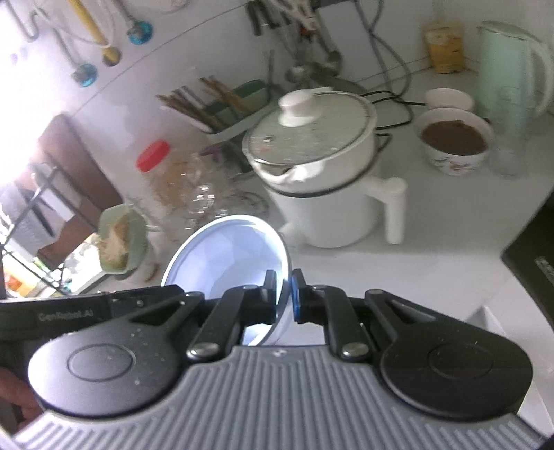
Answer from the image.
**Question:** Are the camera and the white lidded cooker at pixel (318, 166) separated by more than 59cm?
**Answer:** no

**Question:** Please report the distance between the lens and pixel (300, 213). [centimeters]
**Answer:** about 33.2cm

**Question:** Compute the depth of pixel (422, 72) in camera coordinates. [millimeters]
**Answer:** about 648mm

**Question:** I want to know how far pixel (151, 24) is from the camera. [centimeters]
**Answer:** about 37.9cm

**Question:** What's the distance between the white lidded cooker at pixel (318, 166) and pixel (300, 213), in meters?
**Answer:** about 0.093m

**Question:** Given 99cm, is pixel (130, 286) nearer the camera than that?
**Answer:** yes

